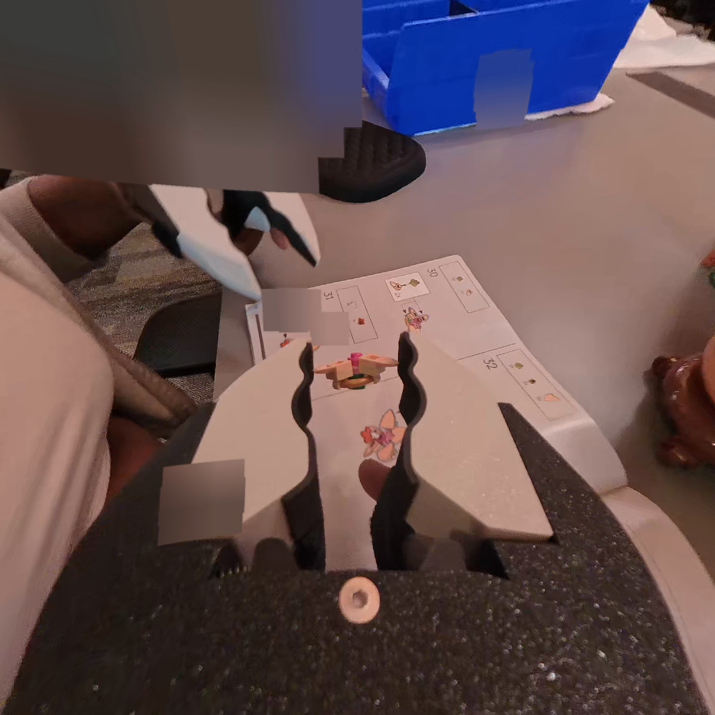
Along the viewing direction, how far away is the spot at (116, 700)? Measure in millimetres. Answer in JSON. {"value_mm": 39}
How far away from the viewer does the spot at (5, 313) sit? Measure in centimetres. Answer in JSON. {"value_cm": 17.4}
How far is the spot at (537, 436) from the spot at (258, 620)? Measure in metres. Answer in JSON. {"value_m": 0.070}
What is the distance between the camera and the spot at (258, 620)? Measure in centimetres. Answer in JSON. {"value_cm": 4.6}
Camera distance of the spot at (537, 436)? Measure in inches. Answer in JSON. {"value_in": 3.2}
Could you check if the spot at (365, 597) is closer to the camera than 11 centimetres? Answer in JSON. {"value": true}
